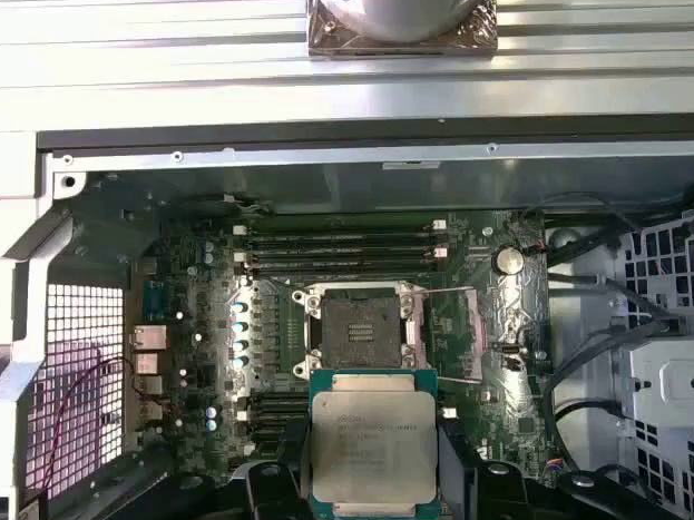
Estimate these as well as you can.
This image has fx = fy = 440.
**What's the distance from my viewpoint to the cpu at (x=373, y=442)?
a) 152 mm
b) 251 mm**
a)

**which one closer to camera, the surface at (x=287, y=94) or the surface at (x=67, y=247)?
a) the surface at (x=287, y=94)
b) the surface at (x=67, y=247)**
b)

**Between the cpu at (x=373, y=442) and the surface at (x=67, y=247), what's the distance?
a) 89 mm
b) 24 mm
c) 172 mm
d) 46 mm**
c)

**Tell me the distance from the viewpoint to the surface at (x=251, y=366).
a) 333 mm
b) 1334 mm
c) 666 mm**
a)

**Could you tell me how far apart the green motherboard at (x=194, y=331) and the surface at (x=355, y=50) really are?
a) 267 mm
b) 155 mm**
a)

**Depth-wise, which is further back, the surface at (x=514, y=105) or the surface at (x=345, y=195)?
a) the surface at (x=514, y=105)
b) the surface at (x=345, y=195)**
a)

**How far off is the green motherboard at (x=194, y=331) from whoever took this picture?
a) 1582 mm
b) 334 mm
c) 727 mm
d) 154 mm**
b)

